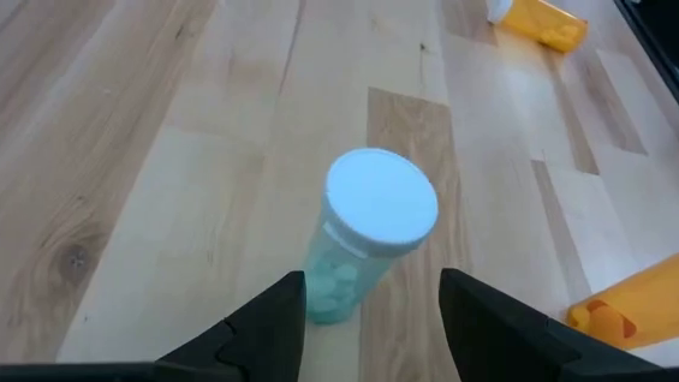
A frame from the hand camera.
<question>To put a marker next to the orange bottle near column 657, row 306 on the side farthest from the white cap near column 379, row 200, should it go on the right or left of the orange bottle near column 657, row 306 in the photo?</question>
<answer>right</answer>
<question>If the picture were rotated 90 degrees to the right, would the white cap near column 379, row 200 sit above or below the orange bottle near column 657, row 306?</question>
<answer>above</answer>
